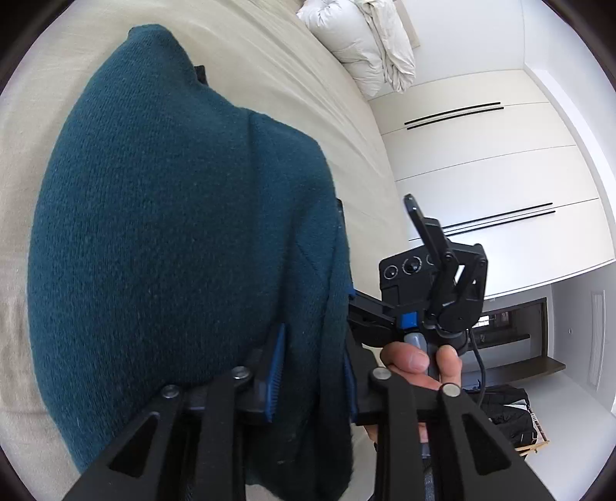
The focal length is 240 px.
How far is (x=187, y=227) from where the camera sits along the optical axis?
81 mm

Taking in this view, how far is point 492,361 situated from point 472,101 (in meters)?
3.37

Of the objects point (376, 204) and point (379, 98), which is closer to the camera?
point (376, 204)

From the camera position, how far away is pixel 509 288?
3.924 feet

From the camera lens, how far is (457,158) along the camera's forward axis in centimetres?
143.3

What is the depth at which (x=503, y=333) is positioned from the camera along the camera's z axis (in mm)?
2968

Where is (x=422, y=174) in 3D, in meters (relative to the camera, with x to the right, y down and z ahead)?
(0.888, -0.719, 1.594)

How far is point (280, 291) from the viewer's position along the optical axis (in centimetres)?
11.4

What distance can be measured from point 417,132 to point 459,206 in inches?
29.33

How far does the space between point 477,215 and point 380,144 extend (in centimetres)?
101.5

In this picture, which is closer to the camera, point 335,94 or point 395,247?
point 335,94

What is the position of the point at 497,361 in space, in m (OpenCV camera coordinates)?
(2.782, 1.415, 2.440)

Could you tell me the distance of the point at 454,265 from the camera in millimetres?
142

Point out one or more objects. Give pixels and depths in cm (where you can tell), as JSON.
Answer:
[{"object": "dark teal knit garment", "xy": [173, 231]}, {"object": "cream bed", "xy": [269, 77], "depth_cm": 24.9}]

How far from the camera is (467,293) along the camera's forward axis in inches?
6.05

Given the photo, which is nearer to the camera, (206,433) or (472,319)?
(206,433)

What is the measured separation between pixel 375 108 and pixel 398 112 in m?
0.25

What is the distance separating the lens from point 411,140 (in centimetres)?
164.7
